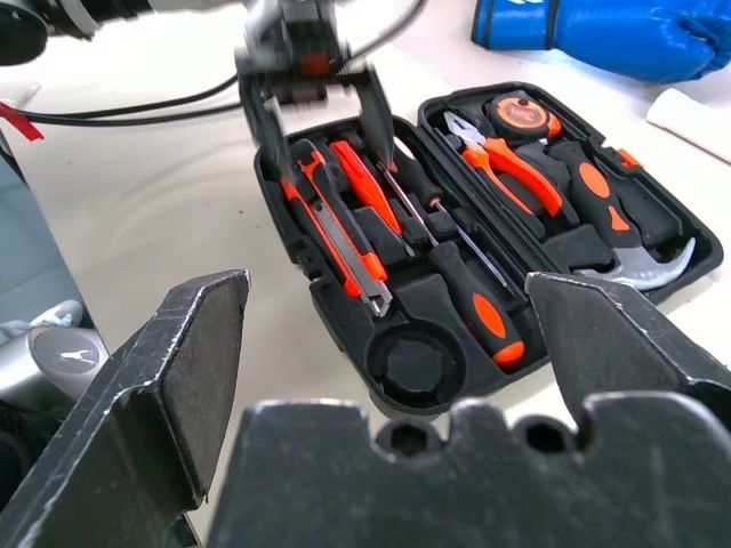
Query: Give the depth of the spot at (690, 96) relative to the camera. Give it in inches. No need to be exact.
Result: ~18 inches.
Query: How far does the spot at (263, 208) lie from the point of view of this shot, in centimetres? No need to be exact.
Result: ~34 centimetres.
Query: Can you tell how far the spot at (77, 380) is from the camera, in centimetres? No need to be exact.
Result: ~41 centimetres.
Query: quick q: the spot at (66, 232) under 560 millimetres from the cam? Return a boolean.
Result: True
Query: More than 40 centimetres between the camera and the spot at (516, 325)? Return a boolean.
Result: False
